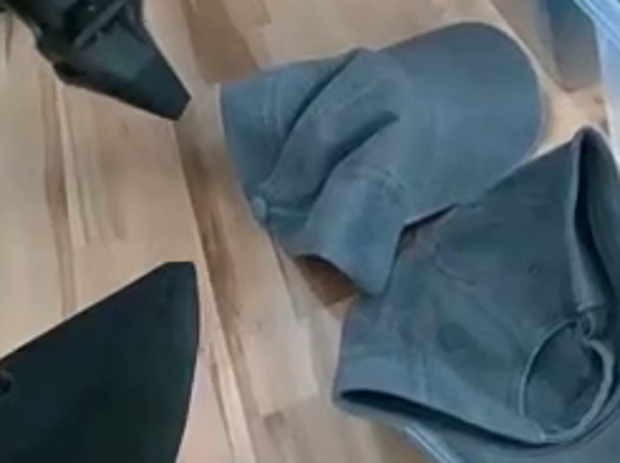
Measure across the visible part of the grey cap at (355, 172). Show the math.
Actual size ≈ 19.3 cm
Edge pixels: (250, 198), (541, 127)
Size in the image = √((541 - 250)² + (198 - 127)²) = 300 px
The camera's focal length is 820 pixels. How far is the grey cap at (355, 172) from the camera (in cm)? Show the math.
Depth = focal length × actual size / size in the image = 820 × 19.3 / 300 = 52.8 cm
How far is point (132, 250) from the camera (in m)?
0.55
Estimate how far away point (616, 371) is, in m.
0.40
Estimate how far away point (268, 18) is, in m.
0.68
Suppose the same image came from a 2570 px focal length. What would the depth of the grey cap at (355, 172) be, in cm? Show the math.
Depth = focal length × actual size / size in the image = 2570 × 19.3 / 300 = 165.3 cm
